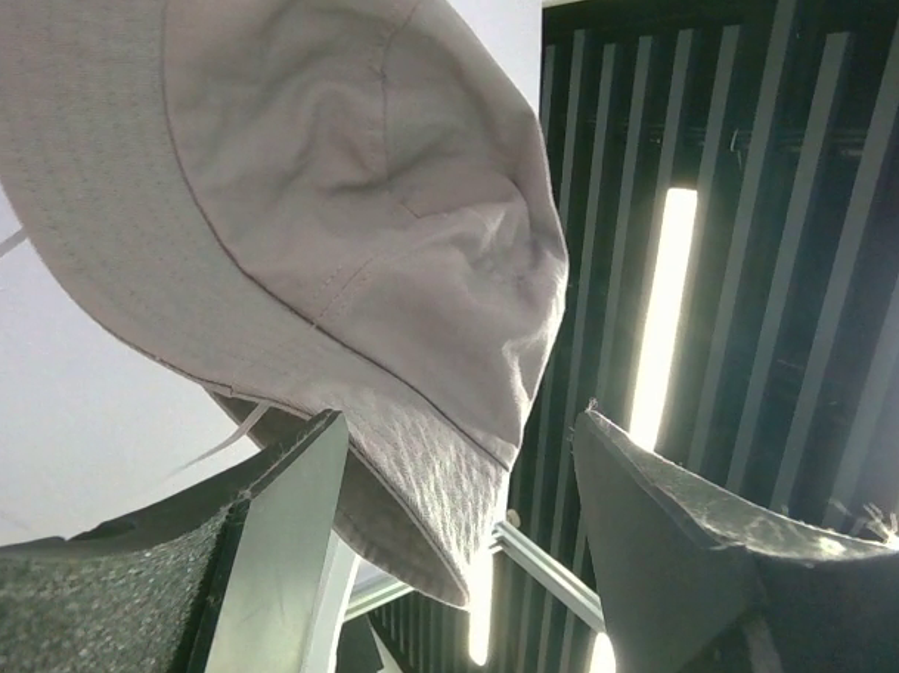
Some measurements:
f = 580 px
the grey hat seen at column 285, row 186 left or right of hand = left
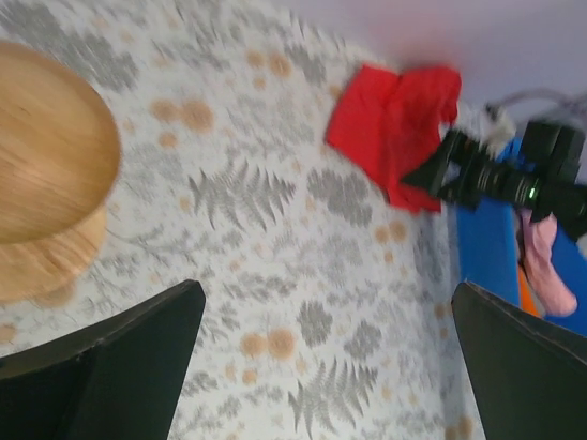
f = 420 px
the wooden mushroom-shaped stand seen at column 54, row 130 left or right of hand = left
